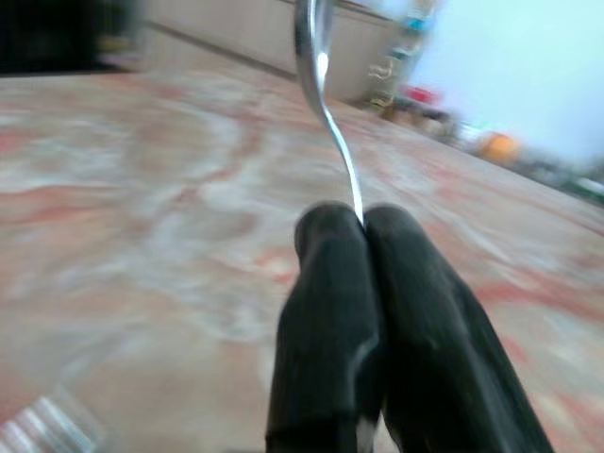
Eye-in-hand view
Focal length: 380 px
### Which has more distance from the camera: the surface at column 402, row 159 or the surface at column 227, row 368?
surface at column 402, row 159

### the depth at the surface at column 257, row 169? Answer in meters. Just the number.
0.445

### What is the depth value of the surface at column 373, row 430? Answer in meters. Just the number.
0.063

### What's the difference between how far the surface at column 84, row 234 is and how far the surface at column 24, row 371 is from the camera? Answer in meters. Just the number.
0.093

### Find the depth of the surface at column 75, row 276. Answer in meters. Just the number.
0.240

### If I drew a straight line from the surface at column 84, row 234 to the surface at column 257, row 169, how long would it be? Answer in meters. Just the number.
0.212

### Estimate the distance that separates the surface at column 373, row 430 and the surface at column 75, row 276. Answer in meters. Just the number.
0.235

